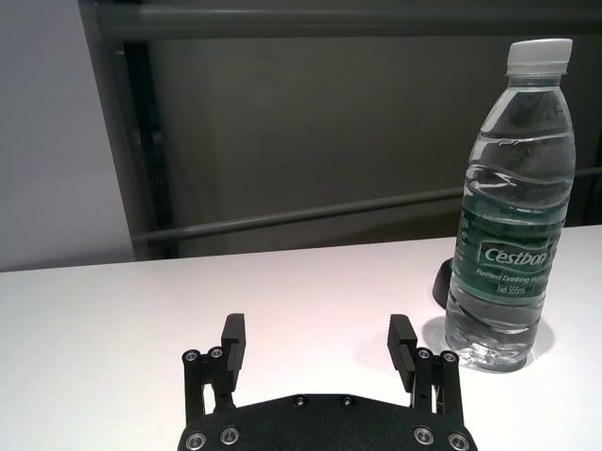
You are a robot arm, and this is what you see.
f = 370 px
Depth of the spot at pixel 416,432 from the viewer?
The depth is 96 mm.
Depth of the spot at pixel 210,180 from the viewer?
The depth is 863 mm.
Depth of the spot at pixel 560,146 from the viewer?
The depth is 214 mm.
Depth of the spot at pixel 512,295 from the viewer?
The depth is 245 mm.
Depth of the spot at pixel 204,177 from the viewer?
The depth is 857 mm.
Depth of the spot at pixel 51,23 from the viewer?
The depth is 379 mm.
